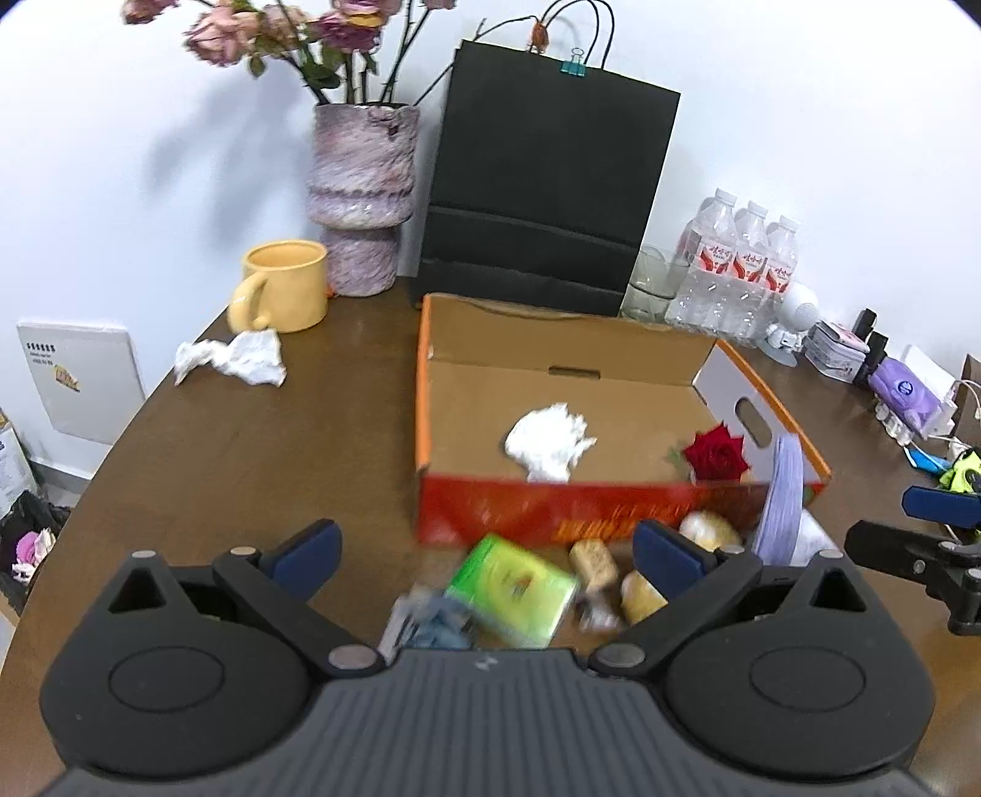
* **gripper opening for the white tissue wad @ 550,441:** 58 mm
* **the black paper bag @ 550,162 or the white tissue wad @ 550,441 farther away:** the black paper bag
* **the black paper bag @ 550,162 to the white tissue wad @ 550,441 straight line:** 321 mm
